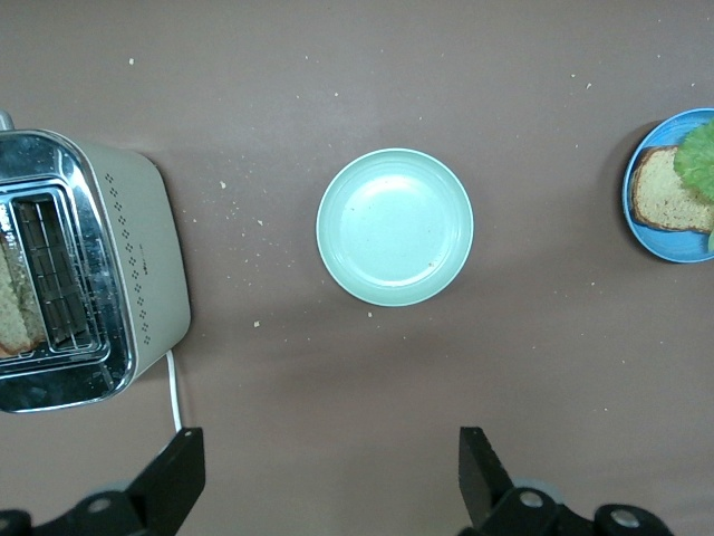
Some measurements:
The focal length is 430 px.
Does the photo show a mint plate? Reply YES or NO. YES
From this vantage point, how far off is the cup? I can't tell, because I don't see any cup.
